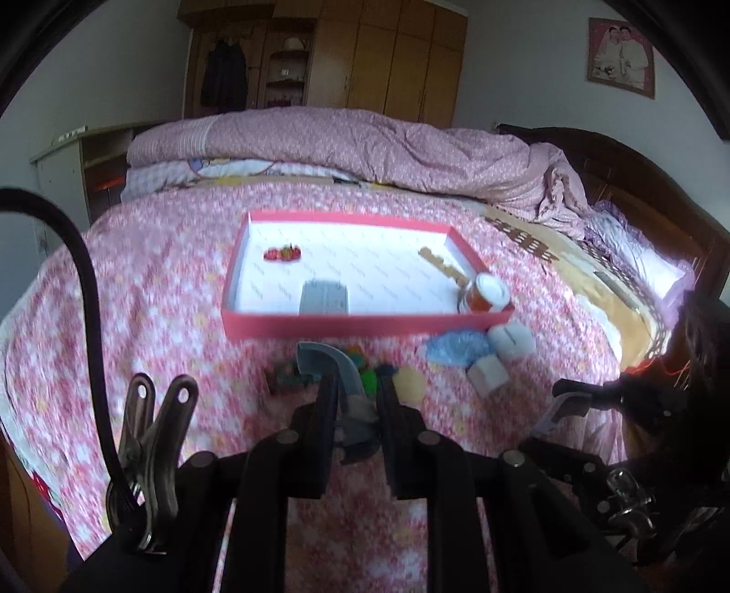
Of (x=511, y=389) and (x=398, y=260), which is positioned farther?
(x=398, y=260)

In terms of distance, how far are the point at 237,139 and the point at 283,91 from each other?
8.570 feet

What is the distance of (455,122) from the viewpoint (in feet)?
8.071

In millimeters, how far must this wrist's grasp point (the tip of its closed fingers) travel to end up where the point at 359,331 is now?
102

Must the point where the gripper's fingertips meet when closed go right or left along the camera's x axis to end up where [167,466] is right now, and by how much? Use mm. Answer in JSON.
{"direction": "left", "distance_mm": 53}

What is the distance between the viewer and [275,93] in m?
2.322

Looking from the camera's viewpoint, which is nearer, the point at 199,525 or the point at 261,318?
the point at 199,525

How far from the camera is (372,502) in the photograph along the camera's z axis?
0.144 meters

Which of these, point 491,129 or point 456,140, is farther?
point 491,129

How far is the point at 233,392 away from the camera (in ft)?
0.602

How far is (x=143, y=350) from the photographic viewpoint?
0.622 ft

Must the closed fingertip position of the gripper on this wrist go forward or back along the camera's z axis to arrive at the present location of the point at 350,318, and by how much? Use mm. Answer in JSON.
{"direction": "forward", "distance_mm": 84}

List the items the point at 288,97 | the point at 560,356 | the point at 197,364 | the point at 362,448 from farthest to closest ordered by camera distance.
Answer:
the point at 288,97
the point at 560,356
the point at 197,364
the point at 362,448

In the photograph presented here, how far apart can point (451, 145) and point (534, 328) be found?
27.05 inches

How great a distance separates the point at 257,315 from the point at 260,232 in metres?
0.167

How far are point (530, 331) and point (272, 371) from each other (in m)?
0.284

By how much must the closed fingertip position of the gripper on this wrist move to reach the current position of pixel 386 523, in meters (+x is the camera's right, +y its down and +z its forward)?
(0.021, 0.095, 0.004)

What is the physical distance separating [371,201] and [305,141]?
0.327 meters

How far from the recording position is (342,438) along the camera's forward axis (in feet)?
0.338

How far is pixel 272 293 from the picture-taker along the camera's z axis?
255 mm

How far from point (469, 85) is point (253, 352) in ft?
10.984

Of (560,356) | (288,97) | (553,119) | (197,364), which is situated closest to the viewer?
(197,364)

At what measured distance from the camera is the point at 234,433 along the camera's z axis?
0.163 metres

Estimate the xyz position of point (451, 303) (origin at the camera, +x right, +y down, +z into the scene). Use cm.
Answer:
(10.8, -0.9, 29.3)

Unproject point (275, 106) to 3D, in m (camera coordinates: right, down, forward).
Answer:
(-0.852, -2.267, 2.397)

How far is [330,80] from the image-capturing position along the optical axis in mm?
2060

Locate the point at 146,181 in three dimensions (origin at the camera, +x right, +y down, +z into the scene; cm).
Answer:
(-61.7, -39.0, 59.7)
